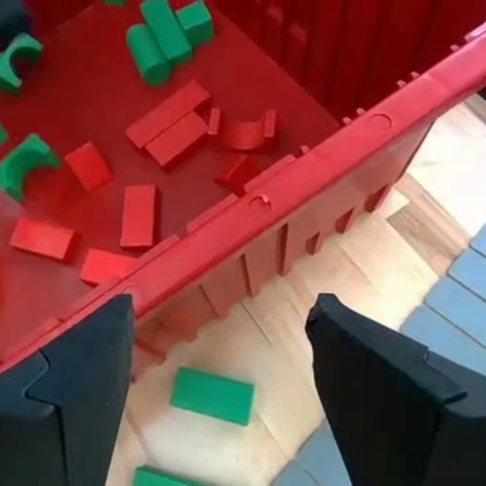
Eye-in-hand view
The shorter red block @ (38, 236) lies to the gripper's left.
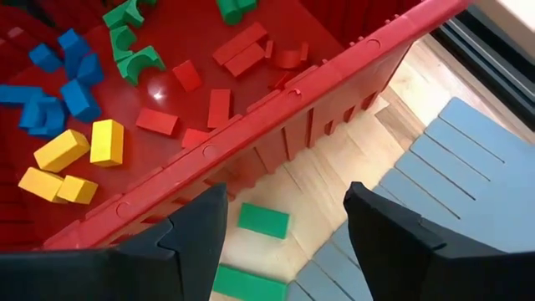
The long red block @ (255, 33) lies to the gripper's left.
